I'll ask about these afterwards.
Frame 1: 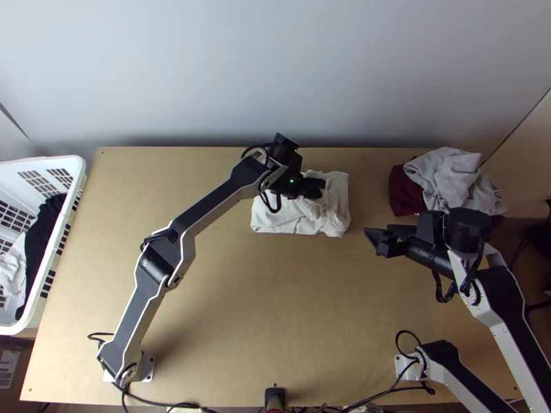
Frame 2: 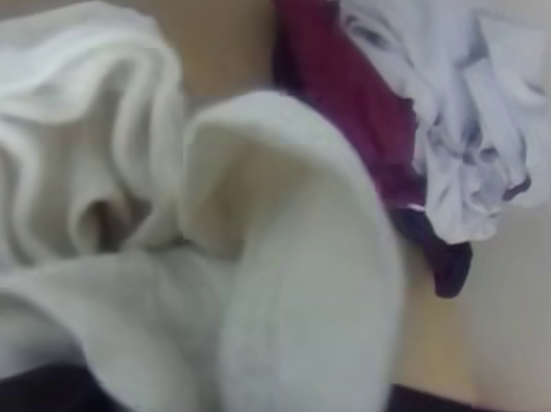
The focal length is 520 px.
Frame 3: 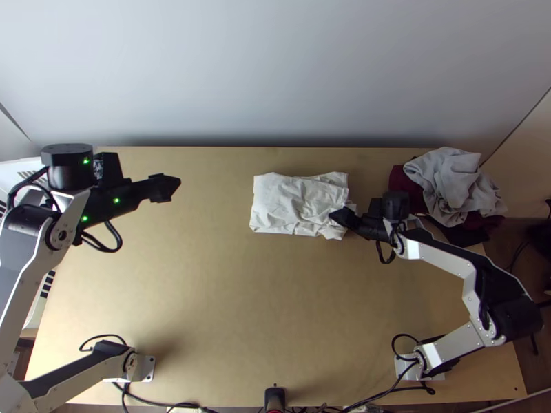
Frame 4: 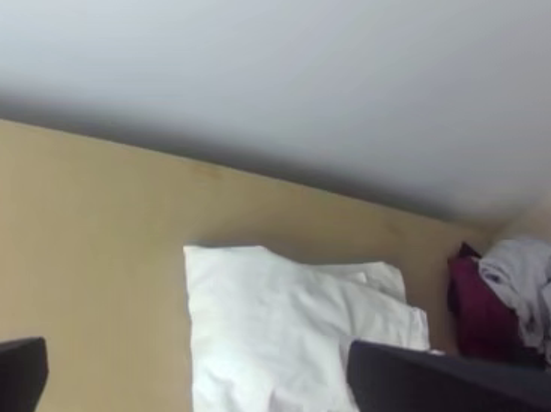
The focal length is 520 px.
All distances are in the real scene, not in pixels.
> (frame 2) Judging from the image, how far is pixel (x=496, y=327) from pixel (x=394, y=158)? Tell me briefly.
Straight line: 1400 mm.
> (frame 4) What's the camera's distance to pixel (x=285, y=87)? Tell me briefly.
Roughly 692 mm from the viewpoint.
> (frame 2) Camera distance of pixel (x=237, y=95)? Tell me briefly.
Depth: 342 mm.
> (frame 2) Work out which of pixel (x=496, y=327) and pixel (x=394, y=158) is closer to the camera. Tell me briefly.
The closer one is pixel (x=394, y=158).
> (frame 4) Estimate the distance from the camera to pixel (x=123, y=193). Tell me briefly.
I'd estimate 518 mm.
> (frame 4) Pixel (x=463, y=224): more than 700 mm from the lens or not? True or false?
true
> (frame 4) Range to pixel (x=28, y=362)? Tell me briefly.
Estimated at 91 mm.
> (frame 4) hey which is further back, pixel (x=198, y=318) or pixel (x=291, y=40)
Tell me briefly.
Pixel (x=291, y=40) lies farther out.
